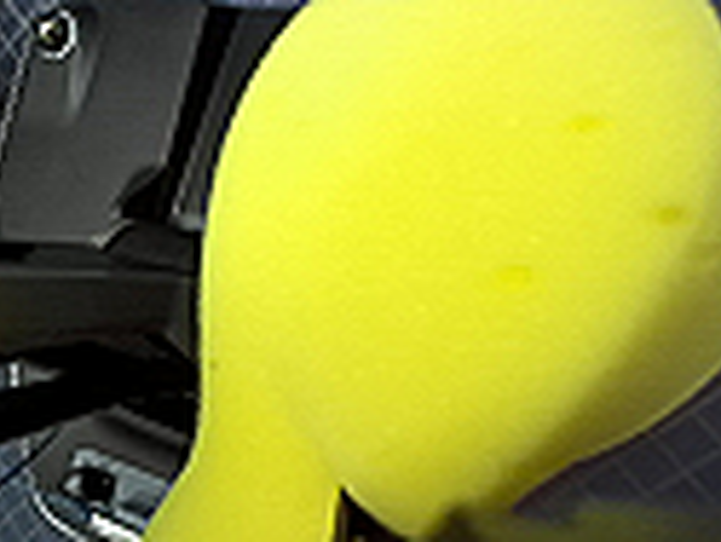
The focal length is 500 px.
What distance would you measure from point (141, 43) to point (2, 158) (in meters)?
0.213

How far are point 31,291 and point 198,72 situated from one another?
1.315 ft

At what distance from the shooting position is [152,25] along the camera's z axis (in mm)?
507

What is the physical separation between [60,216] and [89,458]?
25.3 centimetres

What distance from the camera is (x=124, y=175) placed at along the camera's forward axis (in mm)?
497

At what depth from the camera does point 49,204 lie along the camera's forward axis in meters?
0.514

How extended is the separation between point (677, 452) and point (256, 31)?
0.696 metres

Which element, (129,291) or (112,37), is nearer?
(129,291)

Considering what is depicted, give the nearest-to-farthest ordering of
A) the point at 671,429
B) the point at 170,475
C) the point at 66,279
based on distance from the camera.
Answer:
the point at 66,279 → the point at 170,475 → the point at 671,429

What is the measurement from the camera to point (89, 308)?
0.204 meters

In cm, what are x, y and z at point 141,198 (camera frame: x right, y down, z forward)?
(-21.3, -7.0, 47.0)

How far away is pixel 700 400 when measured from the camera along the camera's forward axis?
644 mm

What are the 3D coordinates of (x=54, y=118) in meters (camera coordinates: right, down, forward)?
(-0.338, -0.170, 0.524)

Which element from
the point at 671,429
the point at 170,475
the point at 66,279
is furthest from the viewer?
the point at 671,429

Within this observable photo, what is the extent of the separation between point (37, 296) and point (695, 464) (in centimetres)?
73.7

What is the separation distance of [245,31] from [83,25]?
178mm

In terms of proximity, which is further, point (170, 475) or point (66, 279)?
point (170, 475)

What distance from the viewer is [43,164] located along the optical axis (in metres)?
0.523

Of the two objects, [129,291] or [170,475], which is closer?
[129,291]

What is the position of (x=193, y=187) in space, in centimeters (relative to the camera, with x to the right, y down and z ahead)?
(-17.6, -8.8, 51.5)

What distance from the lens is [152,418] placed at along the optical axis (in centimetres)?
43.0

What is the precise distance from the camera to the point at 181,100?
19.51 inches

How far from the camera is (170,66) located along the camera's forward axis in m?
0.500
